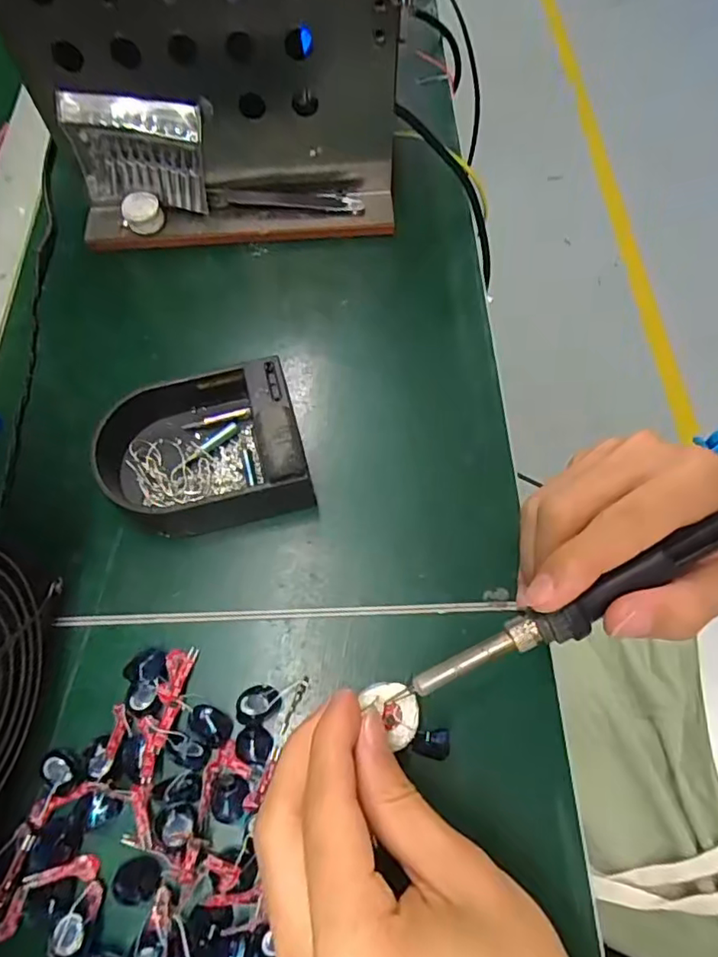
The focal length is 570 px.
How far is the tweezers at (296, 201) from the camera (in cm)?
36.7
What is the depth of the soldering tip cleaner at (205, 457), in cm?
28.7
